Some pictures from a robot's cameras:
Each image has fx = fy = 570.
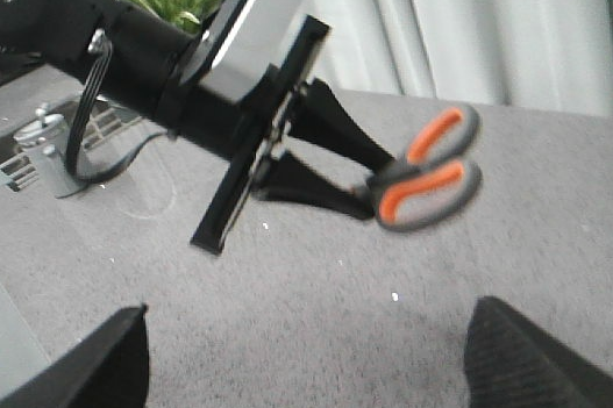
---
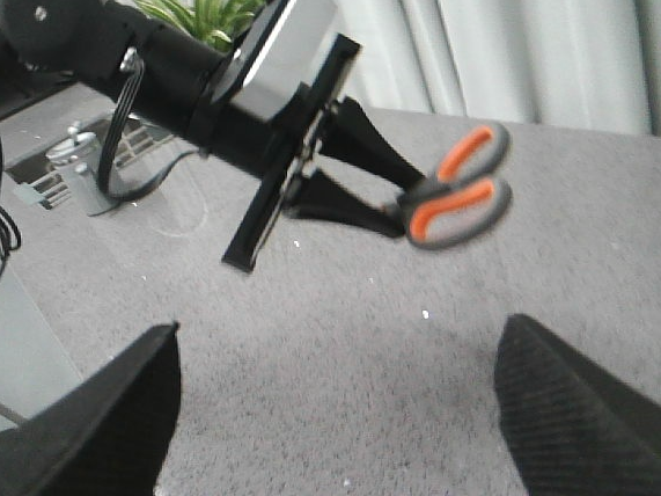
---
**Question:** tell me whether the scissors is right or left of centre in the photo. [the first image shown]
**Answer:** right

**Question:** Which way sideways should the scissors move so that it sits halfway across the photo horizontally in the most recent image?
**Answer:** left

